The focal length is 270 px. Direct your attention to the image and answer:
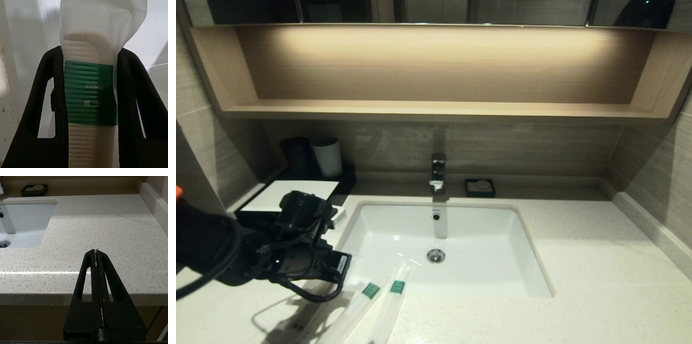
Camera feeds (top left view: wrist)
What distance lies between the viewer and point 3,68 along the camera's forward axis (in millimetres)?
145

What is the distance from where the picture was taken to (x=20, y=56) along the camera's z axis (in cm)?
14.7

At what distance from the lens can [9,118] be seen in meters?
0.147

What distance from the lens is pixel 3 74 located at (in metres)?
0.145

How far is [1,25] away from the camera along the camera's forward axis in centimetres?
14.4
